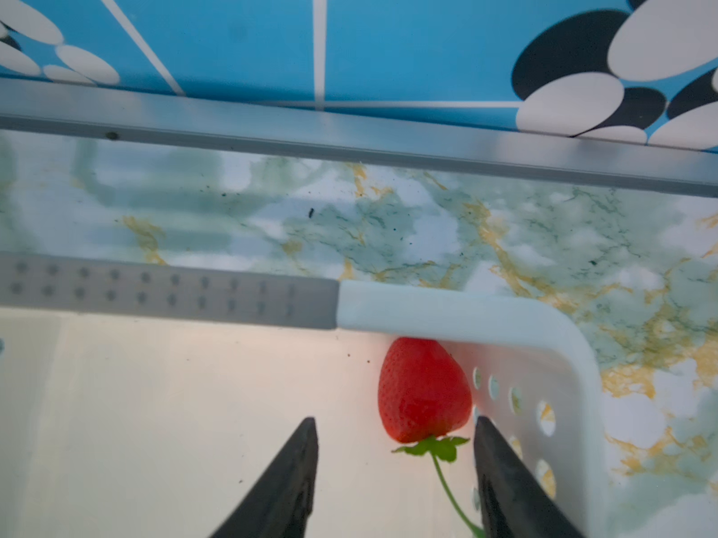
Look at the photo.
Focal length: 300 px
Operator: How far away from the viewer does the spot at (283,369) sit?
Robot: 148 millimeters.
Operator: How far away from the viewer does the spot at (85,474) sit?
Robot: 143 millimeters.
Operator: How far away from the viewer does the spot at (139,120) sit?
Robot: 169 millimeters.
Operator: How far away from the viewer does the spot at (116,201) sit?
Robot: 156 millimeters.
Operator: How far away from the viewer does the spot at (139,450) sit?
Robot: 144 millimeters.
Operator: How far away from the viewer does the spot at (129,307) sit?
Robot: 70 millimeters.
